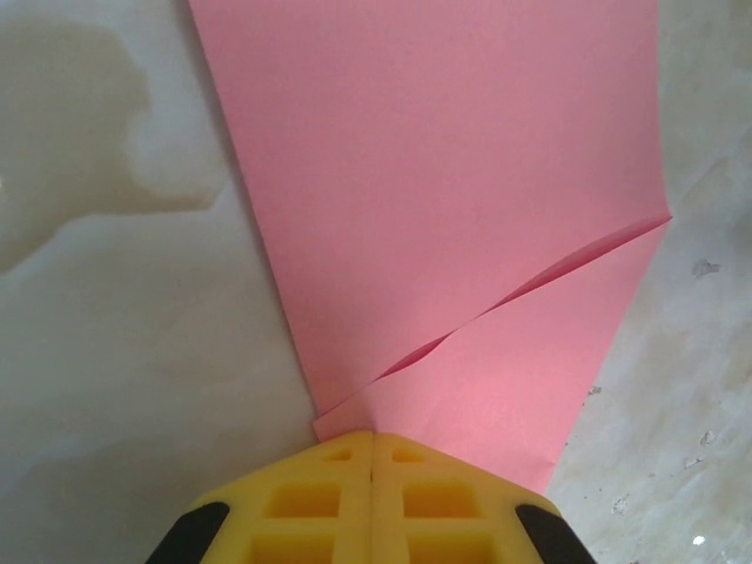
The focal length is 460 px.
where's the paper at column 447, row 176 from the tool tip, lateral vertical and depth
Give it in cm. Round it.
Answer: 1 cm to the right, then 5 cm up, then 2 cm forward
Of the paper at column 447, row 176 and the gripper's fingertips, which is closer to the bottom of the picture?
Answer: the gripper's fingertips
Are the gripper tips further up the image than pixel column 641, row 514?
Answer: yes
